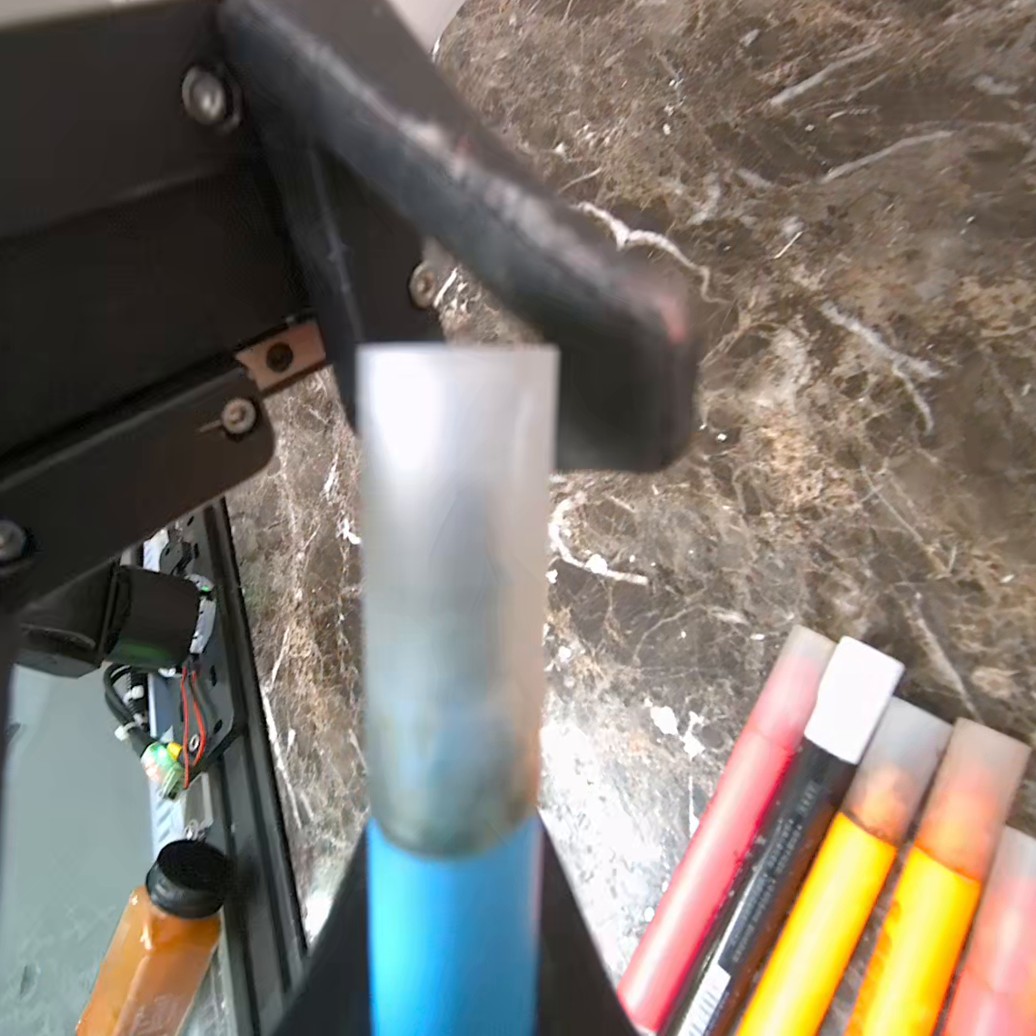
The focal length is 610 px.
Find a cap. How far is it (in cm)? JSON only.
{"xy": [980, 772], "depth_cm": 16.2}
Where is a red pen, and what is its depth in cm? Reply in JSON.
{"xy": [671, 942], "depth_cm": 19.5}
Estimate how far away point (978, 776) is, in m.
0.162
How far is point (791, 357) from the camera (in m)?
0.236
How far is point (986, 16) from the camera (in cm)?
22.6
